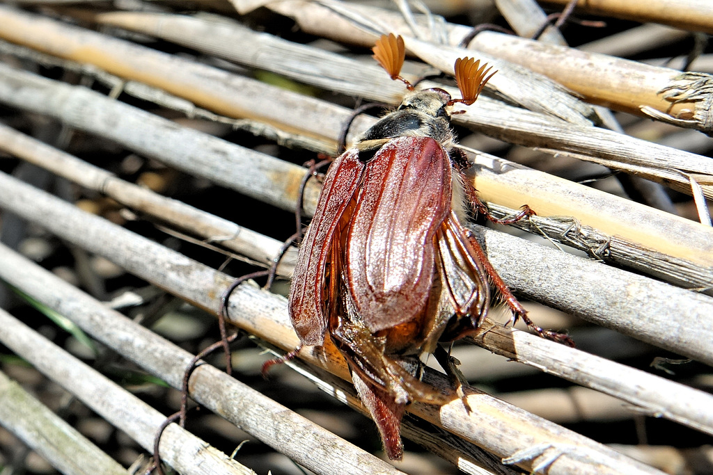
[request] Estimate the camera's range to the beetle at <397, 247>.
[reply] about 5.8 centimetres
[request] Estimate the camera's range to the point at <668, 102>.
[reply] about 6.7 centimetres
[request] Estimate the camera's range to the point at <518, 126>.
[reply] about 6.9 centimetres
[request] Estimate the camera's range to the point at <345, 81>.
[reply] about 7.9 centimetres
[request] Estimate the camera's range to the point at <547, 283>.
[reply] about 6.2 centimetres
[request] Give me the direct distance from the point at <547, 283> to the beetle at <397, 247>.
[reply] about 1.3 centimetres
